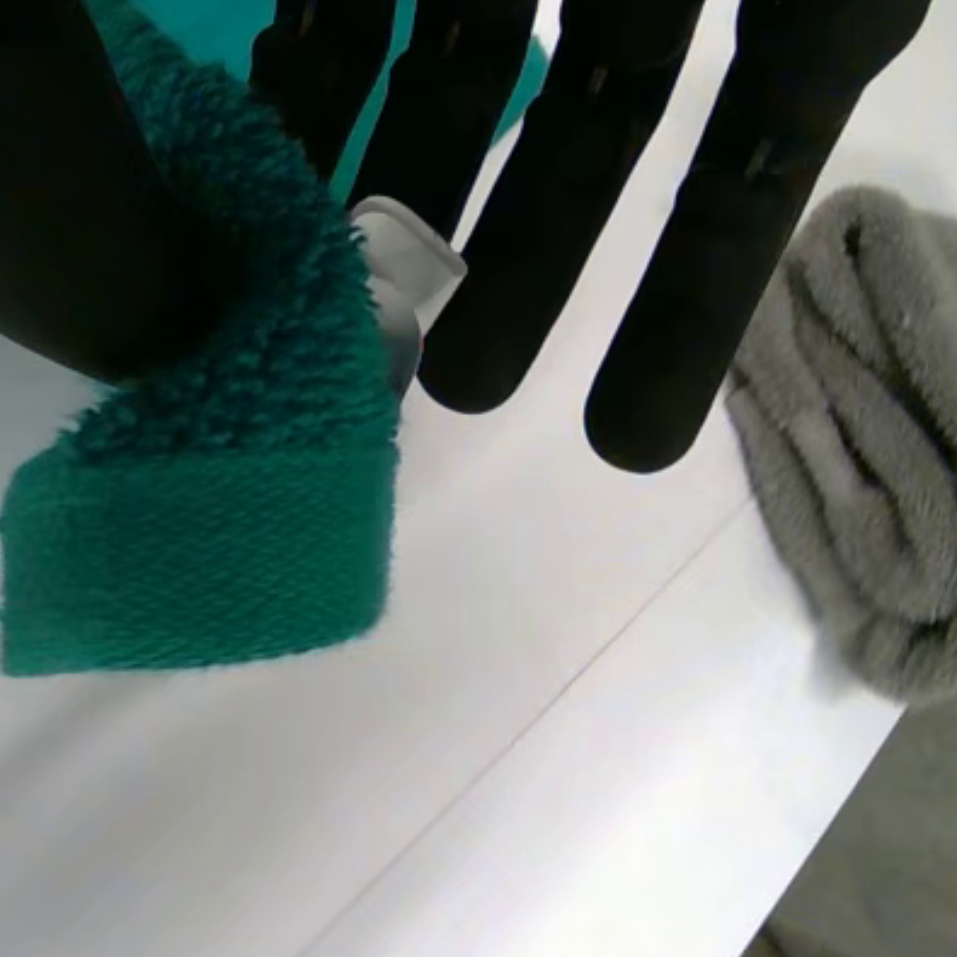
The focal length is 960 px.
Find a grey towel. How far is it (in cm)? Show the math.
Pixel: (941, 471)
Edges: (893, 195), (944, 701)
Size in the image = sqrt((944 - 893)**2 + (701 - 195)**2) = 509 px
True size ~ 17.9 cm
Depth = focal length * true size / size in the image = 960 * 17.9 / 509 = 33.8 cm
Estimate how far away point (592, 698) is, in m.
0.323
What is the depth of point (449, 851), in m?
0.288
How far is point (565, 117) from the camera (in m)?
0.126
